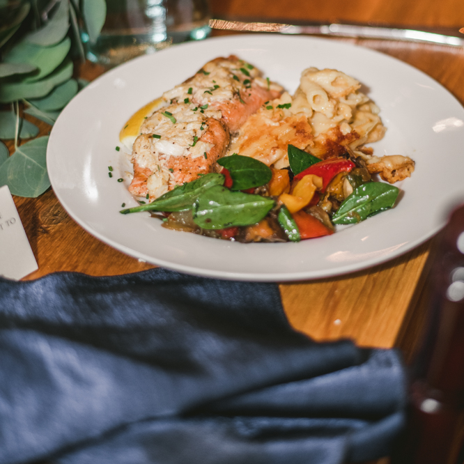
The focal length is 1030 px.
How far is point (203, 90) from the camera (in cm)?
67.7
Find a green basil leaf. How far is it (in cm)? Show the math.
Position in the image: (181, 195)
Endpoints: (120, 212), (224, 177)
Size in the image = sqrt((224 - 120)**2 + (212 - 177)**2) = 110 px
Real size ~ 6.4 cm
Distance from the camera = focal length * real size / size in the image = 1030 * 6.4 / 110 = 59.9 cm
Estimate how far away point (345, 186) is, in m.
0.623
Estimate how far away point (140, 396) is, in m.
0.511
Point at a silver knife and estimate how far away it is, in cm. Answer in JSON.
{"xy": [354, 30], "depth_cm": 82.3}
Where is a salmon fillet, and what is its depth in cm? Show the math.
Position in the image: (197, 125)
Endpoints: (130, 189), (254, 67)
Size in the image = sqrt((254 - 130)**2 + (189 - 67)**2) = 174 px
Real size ~ 11.0 cm
Distance from the camera = focal length * real size / size in the image = 1030 * 11.0 / 174 = 65.1 cm
